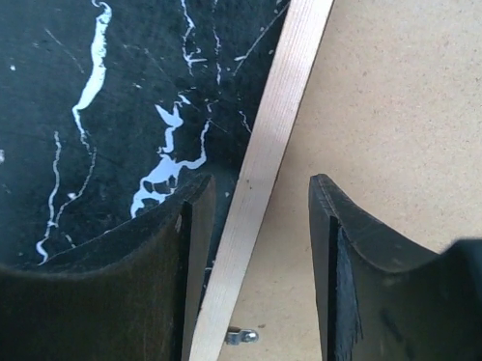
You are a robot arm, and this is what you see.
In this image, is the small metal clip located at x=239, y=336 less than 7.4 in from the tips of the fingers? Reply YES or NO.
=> YES
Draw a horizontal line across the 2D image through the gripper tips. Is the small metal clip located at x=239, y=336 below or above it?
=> below
